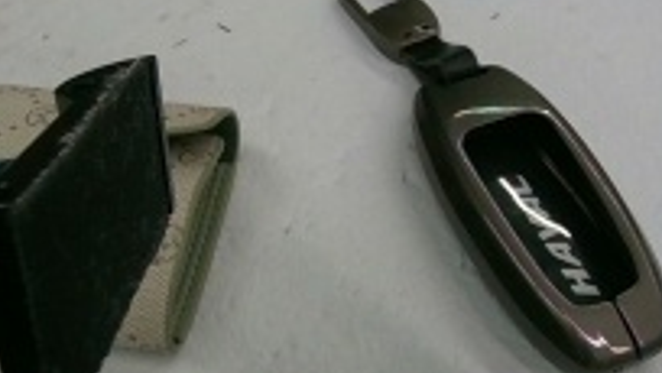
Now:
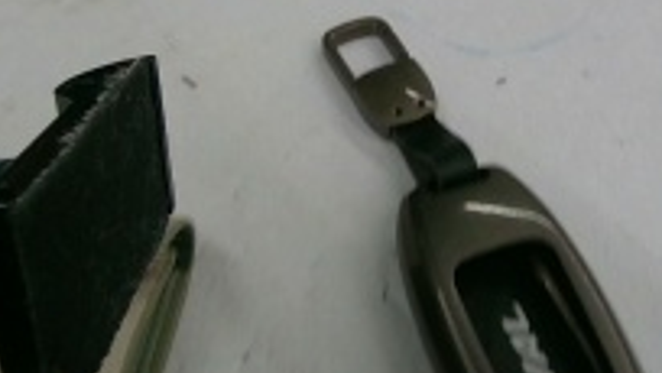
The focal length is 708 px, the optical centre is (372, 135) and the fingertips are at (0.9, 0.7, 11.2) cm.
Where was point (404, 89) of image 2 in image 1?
[411, 19]
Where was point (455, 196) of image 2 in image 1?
[462, 86]
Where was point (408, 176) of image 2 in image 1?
[418, 86]
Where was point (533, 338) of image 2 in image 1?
[536, 200]
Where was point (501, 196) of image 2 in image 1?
[502, 86]
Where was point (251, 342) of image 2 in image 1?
[291, 218]
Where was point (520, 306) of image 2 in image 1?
[523, 178]
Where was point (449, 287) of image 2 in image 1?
[459, 151]
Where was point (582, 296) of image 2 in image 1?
[581, 164]
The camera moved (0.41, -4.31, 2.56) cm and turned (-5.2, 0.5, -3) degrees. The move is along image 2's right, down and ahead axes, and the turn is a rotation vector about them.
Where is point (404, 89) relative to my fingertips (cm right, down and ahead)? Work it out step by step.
Match in image 1: (411, 19)
Lens distortion: small
Corrected for the turn = (411, 19) rotated by (5.2, -0.5, 3) degrees = (413, -46)
Parallax in y = -46 − 89 = -135 px
Pixels from centre = -46 − 135 = -181 px
Depth = (focal length × move down − pixels from centre × move ahead) / parallax = (708 × (-4.31) − (-181) × 2.56) / (-135) = (-3051.48 − (-463.36)) / (-135) = -2588.12 / (-135) = 19.2 cm
Right of the camera = (x − centre x) × depth / focal length = (404 − 372) × 19.2 / 708 = 0.9 cm
Down from the camera = (y − centre y) × depth / focal length = (89 − 135) × 19.2 / 708 = -1.2 cm
Offset = (right, down, depth) − fingertips = (0.9, -1.2, 19.2) − (0.9, 0.7, 11.2) = (0.0, -1.9, 8.0) cm
If I closed now, would that point be between the fingertips? no
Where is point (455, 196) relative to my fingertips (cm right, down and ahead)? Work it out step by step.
Match in image 1: (462, 86)
Lens distortion: small
Corrected for the turn = (462, 86) rotated by (5.2, -0.5, 3) degrees = (461, 26)
Parallax in y = 26 − 196 = -170 px
Pixels from centre = 26 − 135 = -109 px
Depth = (focal length × move down − pixels from centre × move ahead) / parallax = (708 × (-4.31) − (-109) × 2.56) / (-170) = (-3051.48 − (-279.04)) / (-170) = -2772.44 / (-170) = 16.3 cm
Right of the camera = (x − centre x) × depth / focal length = (455 − 372) × 16.3 / 708 = 1.9 cm
Down from the camera = (y − centre y) × depth / focal length = (196 − 135) × 16.3 / 708 = 1.4 cm
Offset = (right, down, depth) − fingertips = (1.9, 1.4, 16.3) − (0.9, 0.7, 11.2) = (1.0, 0.7, 5.1) cm
If I closed now, would that point be between the fingertips? no
